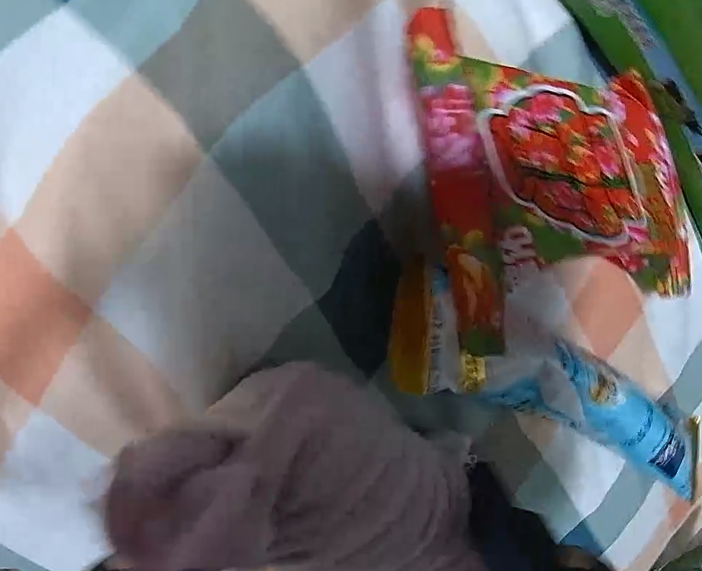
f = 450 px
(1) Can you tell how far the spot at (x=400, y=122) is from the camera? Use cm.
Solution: I'd say 10.2 centimetres.
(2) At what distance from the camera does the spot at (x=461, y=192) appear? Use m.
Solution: Its depth is about 0.107 metres.
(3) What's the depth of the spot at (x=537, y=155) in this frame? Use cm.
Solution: It's roughly 11.1 centimetres from the lens.
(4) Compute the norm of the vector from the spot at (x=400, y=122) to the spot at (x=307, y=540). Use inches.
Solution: Best guess: 3.7 inches.
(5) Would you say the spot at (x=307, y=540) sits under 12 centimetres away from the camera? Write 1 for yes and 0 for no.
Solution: 1
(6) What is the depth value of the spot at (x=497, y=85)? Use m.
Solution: Maybe 0.108 metres.
